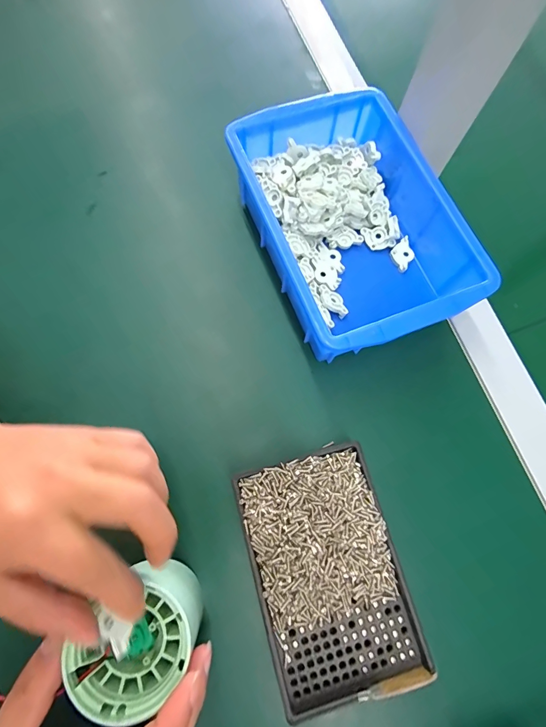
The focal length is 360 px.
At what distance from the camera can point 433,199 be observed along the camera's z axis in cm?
29.4

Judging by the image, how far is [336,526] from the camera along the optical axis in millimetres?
227

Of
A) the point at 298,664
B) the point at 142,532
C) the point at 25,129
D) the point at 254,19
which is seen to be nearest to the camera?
the point at 142,532

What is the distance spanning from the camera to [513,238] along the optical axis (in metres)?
0.693

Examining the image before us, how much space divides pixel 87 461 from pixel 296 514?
12.5 centimetres

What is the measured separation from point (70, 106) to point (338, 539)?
0.446 m

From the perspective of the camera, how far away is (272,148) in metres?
0.301

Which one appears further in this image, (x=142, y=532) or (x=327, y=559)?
(x=327, y=559)

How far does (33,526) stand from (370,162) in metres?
0.347

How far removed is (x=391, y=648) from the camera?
0.726 ft

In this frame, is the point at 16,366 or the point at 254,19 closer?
the point at 16,366

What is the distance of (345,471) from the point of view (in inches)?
9.48

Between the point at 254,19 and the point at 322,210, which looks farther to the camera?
the point at 254,19

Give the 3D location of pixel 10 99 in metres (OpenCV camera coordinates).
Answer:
(-0.244, -0.246, 0.339)

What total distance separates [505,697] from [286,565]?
0.581ft

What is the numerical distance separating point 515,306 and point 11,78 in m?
0.865

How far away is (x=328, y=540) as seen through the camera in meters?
0.225

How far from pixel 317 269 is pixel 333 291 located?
22 mm

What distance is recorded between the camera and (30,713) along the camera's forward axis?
0.573ft

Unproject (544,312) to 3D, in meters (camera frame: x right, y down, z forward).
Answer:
(0.533, -0.100, 0.714)

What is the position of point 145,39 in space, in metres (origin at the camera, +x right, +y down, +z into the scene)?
(-0.134, -0.342, 0.384)

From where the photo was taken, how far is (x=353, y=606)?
0.741ft

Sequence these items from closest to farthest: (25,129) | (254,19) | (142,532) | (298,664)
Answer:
(142,532)
(298,664)
(25,129)
(254,19)
